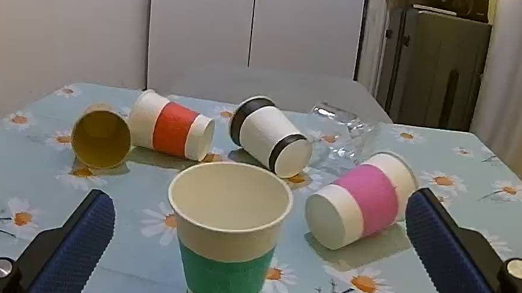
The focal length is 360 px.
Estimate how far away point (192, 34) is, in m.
1.690
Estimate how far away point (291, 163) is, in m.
0.408
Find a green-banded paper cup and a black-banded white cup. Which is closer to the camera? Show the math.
Green-banded paper cup: pixel (230, 209), depth ≈ 22.6 cm
Black-banded white cup: pixel (260, 127), depth ≈ 42.2 cm
Depths: 22.6 < 42.2
Closer to the camera: green-banded paper cup
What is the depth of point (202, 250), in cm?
18.9
